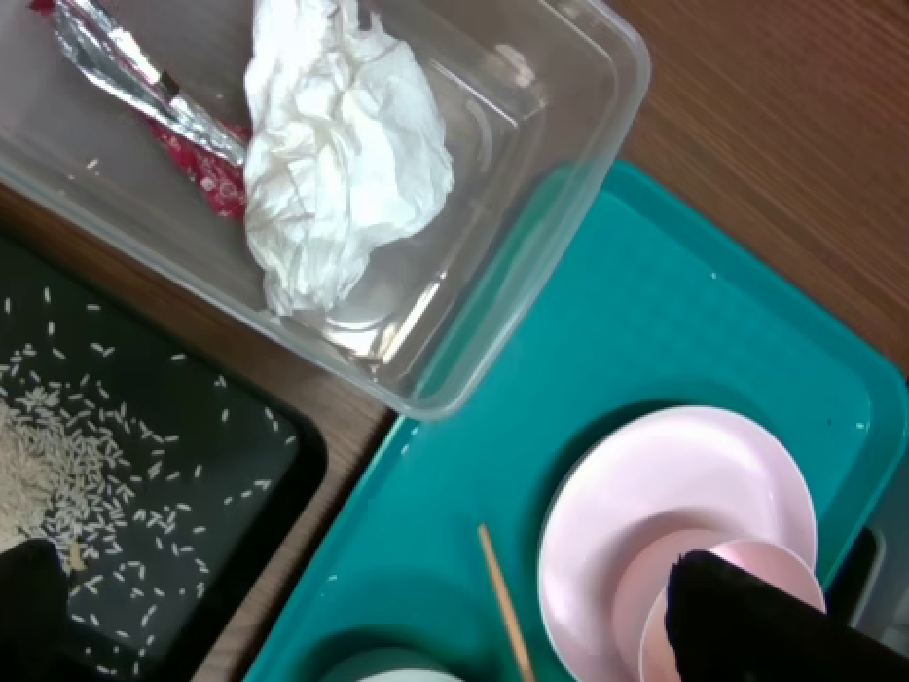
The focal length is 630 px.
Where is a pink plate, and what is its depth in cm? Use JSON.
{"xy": [690, 470], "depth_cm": 38.6}
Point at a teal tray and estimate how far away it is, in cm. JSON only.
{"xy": [668, 324], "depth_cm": 38.6}
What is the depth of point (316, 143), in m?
0.290
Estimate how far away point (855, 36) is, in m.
0.402
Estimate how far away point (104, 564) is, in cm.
32.9
